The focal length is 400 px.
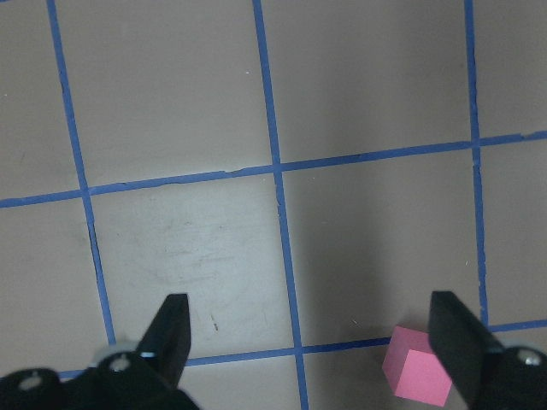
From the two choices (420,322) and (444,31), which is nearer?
(444,31)

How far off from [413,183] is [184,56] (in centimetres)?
31.2

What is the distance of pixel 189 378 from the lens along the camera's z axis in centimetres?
52.6

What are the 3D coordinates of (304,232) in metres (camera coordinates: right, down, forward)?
(0.030, 0.036, 0.497)

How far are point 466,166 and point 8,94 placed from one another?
21.95 inches

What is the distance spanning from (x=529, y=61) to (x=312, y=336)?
1.387 feet

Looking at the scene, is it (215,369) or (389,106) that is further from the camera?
(215,369)

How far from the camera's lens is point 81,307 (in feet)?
1.69

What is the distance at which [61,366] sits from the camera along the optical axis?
0.53m

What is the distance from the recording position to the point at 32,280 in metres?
0.51

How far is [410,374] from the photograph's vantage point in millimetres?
454

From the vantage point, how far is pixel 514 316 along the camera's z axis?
0.51m

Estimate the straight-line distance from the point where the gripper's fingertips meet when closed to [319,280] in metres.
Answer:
0.35

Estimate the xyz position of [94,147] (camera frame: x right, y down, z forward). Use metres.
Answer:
(-0.226, -0.069, 0.486)

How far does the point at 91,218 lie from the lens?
49.8 cm

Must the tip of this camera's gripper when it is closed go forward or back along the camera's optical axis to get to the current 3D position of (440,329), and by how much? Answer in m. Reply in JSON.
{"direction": "back", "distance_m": 0.025}

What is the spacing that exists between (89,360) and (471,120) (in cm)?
57.1

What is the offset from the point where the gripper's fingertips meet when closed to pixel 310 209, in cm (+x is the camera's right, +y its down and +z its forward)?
(2.6, -3.1, 33.4)

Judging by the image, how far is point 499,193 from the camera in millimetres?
487

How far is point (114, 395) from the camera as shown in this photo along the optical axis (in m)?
0.09

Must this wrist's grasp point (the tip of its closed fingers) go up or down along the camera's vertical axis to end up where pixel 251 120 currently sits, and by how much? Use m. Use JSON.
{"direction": "up", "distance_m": 0.139}

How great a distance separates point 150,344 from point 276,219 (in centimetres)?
38.7

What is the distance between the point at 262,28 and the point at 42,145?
0.30m

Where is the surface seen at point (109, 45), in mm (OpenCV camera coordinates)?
(-201, -186, 469)
